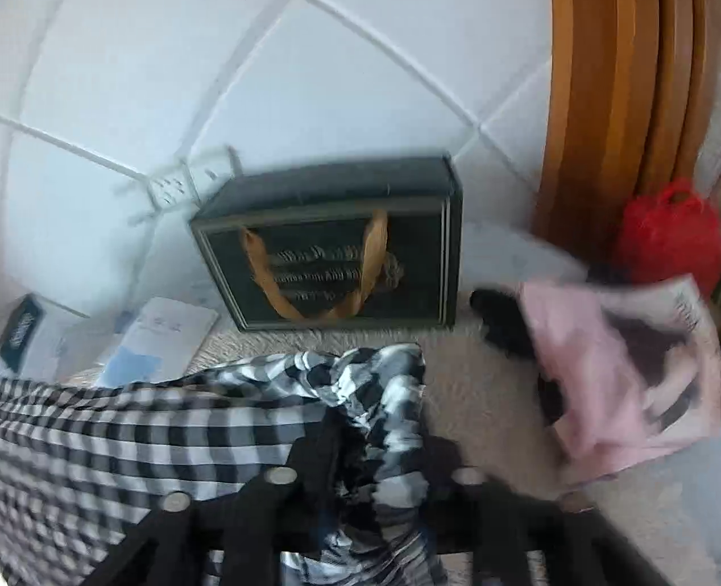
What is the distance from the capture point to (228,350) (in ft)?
1.40

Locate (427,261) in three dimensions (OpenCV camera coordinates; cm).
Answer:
(6.8, -3.2, 34.7)

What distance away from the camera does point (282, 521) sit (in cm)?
6.3

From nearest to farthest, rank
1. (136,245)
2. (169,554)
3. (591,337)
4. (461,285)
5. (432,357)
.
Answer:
(169,554), (591,337), (432,357), (461,285), (136,245)

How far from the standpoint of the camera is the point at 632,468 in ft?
0.78

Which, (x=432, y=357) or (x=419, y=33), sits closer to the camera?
(x=432, y=357)

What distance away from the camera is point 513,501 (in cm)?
6.1

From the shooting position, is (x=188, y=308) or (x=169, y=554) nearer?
(x=169, y=554)

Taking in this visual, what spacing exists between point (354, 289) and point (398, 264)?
0.185ft

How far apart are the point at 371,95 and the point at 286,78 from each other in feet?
0.48

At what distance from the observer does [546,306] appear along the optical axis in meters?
0.31

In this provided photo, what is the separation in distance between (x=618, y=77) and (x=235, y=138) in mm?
709

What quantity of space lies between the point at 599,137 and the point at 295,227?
24.09 inches

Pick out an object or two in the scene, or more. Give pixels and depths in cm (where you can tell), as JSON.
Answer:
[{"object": "pink garment", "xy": [618, 369], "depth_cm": 24.8}, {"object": "red bag", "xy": [669, 232]}]

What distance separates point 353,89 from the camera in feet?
1.72

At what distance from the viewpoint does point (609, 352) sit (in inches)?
10.51

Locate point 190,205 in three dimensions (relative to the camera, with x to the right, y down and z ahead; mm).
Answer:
(-320, -169, 591)

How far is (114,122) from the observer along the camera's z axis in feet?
1.47
